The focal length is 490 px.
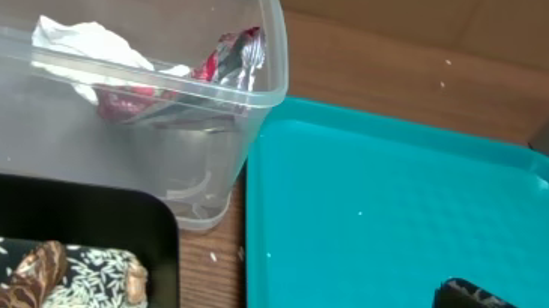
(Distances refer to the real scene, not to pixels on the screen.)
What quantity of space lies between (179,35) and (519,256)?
30.7 cm

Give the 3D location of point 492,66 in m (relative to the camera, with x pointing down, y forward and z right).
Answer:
(-0.111, 0.655, 0.271)

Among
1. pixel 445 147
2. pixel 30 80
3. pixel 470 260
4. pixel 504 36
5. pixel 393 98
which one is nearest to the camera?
pixel 30 80

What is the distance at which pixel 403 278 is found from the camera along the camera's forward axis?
13.02 inches

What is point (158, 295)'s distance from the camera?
245 mm

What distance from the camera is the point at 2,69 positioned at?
22.4 cm

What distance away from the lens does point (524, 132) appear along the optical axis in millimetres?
542

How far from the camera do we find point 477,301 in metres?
0.089

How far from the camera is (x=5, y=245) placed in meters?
0.249

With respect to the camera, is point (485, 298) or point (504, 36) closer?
point (485, 298)

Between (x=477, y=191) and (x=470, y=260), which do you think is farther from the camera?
(x=477, y=191)

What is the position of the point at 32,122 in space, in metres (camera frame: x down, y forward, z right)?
(-0.017, 0.247, -0.130)

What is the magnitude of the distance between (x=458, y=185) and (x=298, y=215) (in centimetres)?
15.8

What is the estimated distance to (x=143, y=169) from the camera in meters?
0.272

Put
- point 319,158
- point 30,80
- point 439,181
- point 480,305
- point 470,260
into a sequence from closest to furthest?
point 480,305 → point 30,80 → point 470,260 → point 319,158 → point 439,181

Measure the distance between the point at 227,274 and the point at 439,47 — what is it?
48.4 cm

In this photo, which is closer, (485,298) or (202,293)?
(485,298)

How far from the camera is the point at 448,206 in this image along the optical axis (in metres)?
0.402

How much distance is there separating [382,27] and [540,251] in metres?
0.340

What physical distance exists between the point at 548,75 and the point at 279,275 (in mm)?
550

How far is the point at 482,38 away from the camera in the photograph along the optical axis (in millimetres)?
654

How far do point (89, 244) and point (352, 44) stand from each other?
1.372 feet

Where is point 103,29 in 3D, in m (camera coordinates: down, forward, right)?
(-0.103, 0.384, -0.142)
